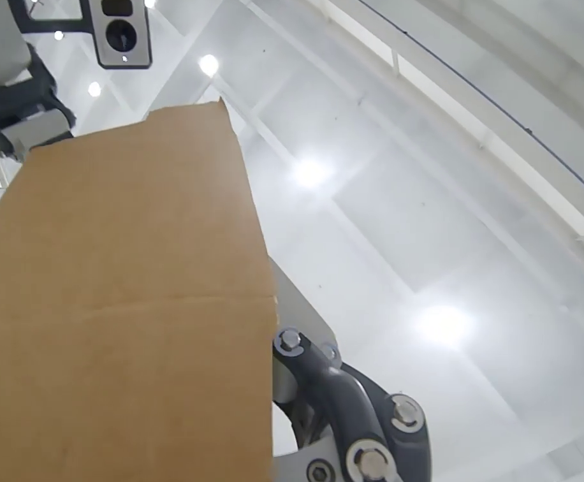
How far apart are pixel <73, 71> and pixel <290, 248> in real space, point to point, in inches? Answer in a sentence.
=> The vector from pixel <73, 71> to pixel <290, 248> has a length of 294.7 in.
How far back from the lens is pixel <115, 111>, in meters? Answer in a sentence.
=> Pixel <115, 111> appears at a camera distance of 8.059 m.
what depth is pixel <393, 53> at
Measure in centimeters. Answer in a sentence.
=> The camera is separated from pixel <393, 53> by 534.5 cm.
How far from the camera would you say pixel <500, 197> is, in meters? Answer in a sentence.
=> Pixel <500, 197> lies at roughly 5.715 m from the camera.
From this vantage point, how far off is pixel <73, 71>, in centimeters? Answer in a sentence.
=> The camera sees pixel <73, 71> at a depth of 756.8 cm.
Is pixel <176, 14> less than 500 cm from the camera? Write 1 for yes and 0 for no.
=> 0
